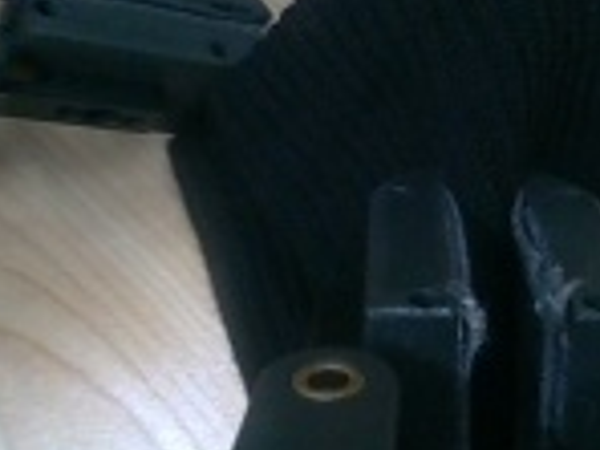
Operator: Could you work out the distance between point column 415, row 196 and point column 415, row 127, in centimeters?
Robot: Best guess: 1.2 centimeters.
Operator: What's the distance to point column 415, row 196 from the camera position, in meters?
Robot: 0.088 meters or so.
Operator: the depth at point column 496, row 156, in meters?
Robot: 0.091 meters from the camera.
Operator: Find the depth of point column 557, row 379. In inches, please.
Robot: I'd estimate 2.8 inches.
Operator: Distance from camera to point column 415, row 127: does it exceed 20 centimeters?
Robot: No
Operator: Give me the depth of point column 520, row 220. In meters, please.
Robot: 0.086 meters.
